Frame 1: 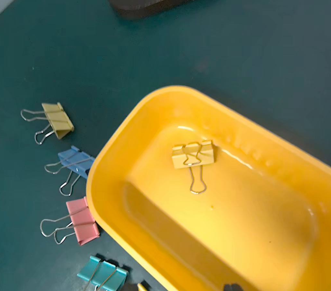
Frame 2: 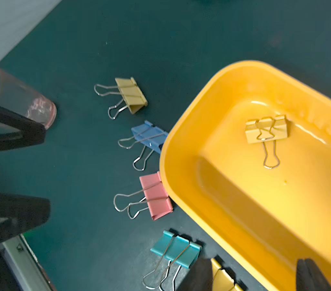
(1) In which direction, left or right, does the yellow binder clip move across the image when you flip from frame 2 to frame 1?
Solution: Left.
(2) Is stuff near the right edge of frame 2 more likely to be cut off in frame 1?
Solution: No.
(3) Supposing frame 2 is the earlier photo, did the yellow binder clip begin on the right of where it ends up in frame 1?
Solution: Yes.
